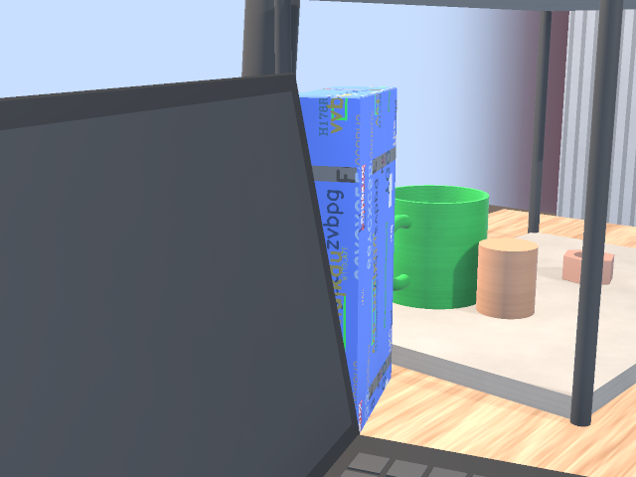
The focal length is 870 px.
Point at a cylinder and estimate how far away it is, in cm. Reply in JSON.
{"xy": [507, 277], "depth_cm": 62.0}
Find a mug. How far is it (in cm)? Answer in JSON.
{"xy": [437, 244], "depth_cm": 63.8}
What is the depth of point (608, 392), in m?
0.52
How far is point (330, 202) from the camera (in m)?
0.44
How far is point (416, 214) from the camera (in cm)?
63.7
